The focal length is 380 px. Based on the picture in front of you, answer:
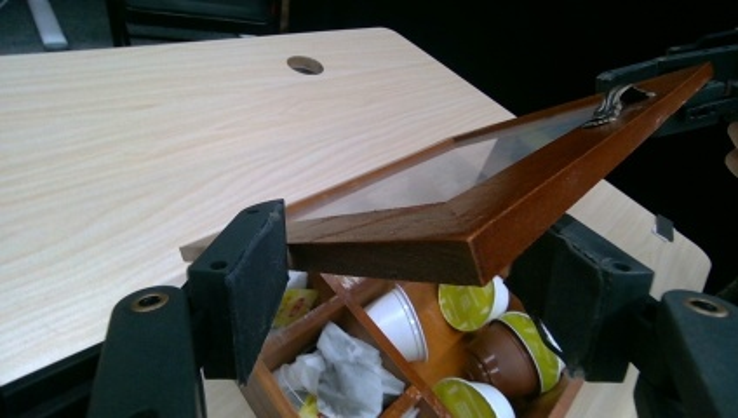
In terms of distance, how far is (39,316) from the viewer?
8.58 inches

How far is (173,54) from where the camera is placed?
436 mm

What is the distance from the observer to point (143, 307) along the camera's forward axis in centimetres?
6.7

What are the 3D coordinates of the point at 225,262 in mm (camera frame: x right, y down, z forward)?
(-28, 10, 73)

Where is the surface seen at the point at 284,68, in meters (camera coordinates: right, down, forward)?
(-0.109, -0.181, 0.485)

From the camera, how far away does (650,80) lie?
0.786ft

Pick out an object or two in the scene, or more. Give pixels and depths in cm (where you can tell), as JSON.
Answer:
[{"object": "small metal handle", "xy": [615, 100], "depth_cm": 19.2}, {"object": "lid", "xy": [486, 187]}]

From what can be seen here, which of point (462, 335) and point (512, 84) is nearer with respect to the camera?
point (462, 335)

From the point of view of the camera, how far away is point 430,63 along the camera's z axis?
630mm

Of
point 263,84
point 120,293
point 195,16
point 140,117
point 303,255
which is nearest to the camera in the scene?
point 303,255

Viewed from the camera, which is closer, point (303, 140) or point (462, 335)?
point (462, 335)

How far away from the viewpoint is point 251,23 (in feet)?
3.423

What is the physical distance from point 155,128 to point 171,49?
5.98 inches

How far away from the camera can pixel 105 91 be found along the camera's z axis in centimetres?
36.2

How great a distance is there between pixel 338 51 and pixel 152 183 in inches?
14.22

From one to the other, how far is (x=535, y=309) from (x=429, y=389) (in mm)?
133

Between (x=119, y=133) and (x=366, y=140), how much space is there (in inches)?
9.42

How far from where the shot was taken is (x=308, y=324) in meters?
0.208
